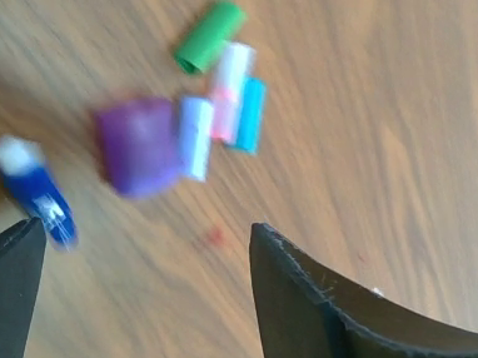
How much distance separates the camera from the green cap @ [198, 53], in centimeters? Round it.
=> 18 centimeters.
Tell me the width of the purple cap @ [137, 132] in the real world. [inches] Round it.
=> 1 inch.
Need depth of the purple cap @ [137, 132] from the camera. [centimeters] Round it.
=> 17 centimeters.
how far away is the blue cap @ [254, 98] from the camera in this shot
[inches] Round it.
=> 8 inches.
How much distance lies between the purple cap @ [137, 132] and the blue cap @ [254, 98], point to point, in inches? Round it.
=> 2 inches.
